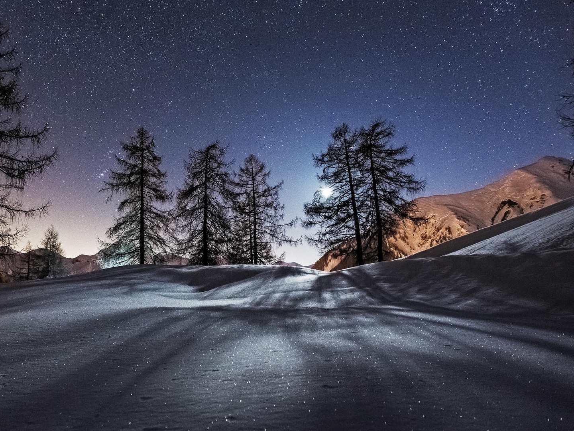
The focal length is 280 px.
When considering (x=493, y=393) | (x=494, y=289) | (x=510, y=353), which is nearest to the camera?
(x=493, y=393)

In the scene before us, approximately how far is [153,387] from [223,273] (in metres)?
5.25

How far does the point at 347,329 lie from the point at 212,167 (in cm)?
1456

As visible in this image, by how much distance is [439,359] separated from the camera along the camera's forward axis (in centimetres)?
172

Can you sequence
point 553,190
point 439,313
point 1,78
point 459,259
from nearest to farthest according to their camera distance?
point 439,313 < point 459,259 < point 1,78 < point 553,190

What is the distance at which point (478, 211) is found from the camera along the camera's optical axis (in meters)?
43.1

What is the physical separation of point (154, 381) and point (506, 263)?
16.4ft

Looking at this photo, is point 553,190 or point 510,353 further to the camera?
point 553,190

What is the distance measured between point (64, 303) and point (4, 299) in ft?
3.60

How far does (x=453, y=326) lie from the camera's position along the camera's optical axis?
259 centimetres

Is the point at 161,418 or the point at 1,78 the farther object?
the point at 1,78

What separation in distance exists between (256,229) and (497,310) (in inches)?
567

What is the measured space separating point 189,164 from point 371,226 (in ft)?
34.3

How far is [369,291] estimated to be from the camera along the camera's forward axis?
14.7 feet

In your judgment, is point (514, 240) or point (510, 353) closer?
point (510, 353)

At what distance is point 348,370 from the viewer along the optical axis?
1495 mm

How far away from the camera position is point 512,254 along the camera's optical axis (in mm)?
4908

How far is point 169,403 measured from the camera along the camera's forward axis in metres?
1.07

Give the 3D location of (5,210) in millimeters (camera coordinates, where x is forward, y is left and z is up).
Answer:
(7457, 8627, 154)

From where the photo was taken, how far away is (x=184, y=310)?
291cm

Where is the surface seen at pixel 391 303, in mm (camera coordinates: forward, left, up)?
(3862, -1315, -1141)

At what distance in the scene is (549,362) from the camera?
1.75 meters

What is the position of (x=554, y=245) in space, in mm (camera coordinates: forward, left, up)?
(5060, -4166, -478)
